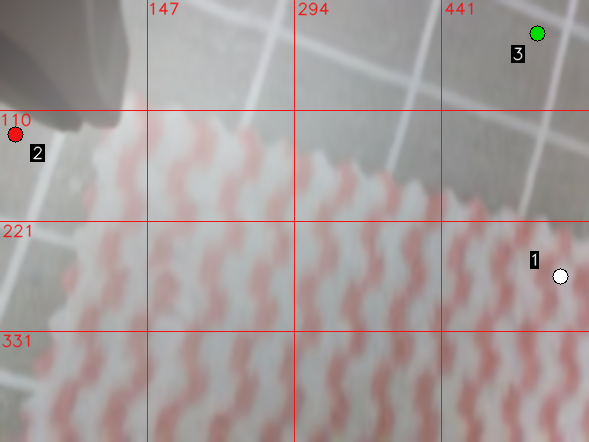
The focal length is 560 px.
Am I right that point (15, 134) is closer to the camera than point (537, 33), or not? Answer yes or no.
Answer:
Yes
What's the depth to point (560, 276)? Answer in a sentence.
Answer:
From the viewpoint of this photo, point (560, 276) is 7.5 inches away.
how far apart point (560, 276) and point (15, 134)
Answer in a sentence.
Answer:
The distance from point (560, 276) to point (15, 134) is 7.0 inches.
